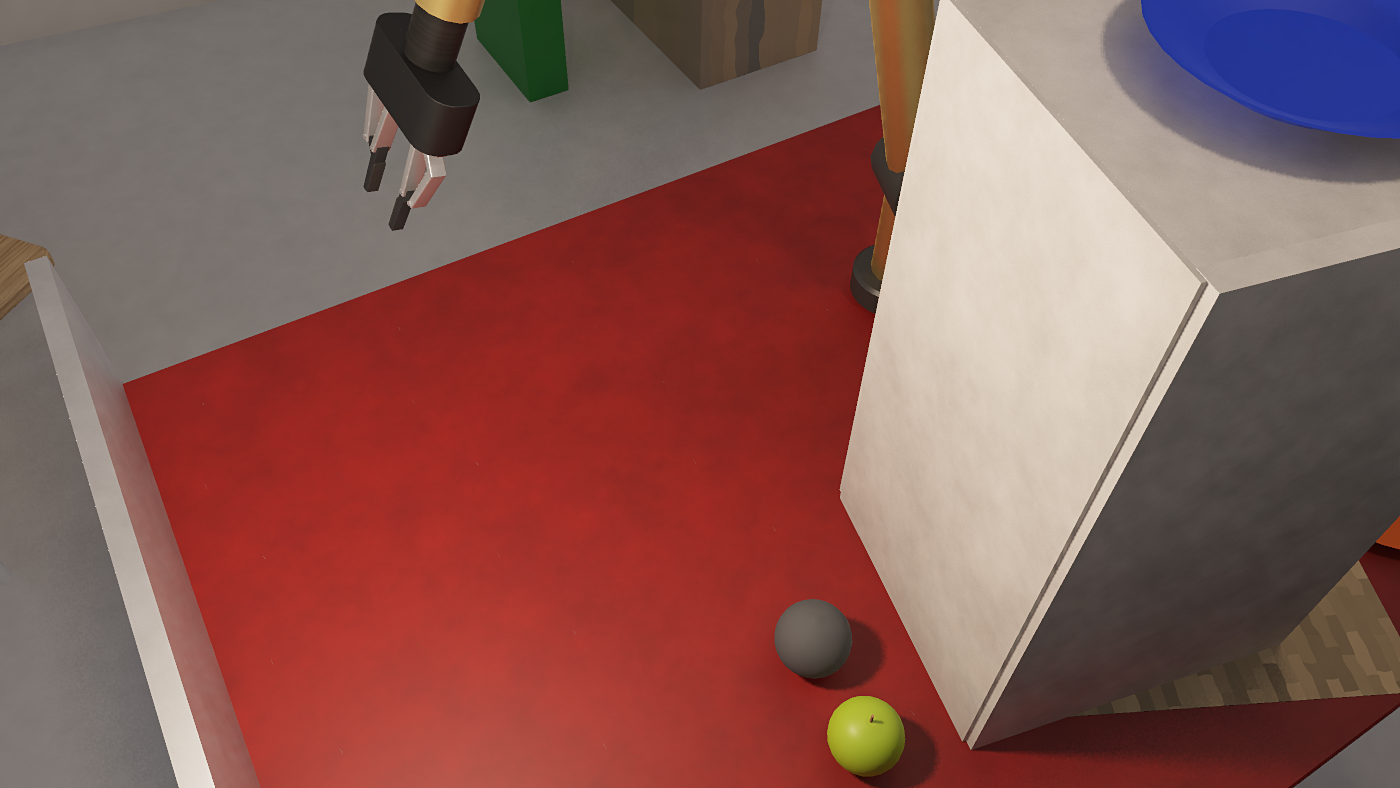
Q1. Is it more than 2 meters from the camera to the surface at 1272,605?
A1. no

Q2. Based on this photo, what's the distance between the ball at 813,638 and the surface at 19,771 (meters)?
A2. approx. 1.52 meters

Q3. I want to know how far the surface at 120,310 is from the surface at 1272,605. (in meters)
A3. approx. 2.35 meters

Q4. Determine whether the ball at 813,638 or the surface at 840,418 is closer to the camera.
A4. the ball at 813,638

Q5. the depth at the surface at 19,771 (meters)?
A5. approx. 1.75 meters

Q6. whats closer to the camera the surface at 1284,438 or the surface at 155,88
A6. the surface at 1284,438

Q7. Straight-line distance, the surface at 1284,438 to the surface at 840,418 (meters)?
A7. approx. 0.53 meters

Q8. Find the distance between the surface at 375,262 and the camera. (in meters)
A8. approx. 2.52 meters

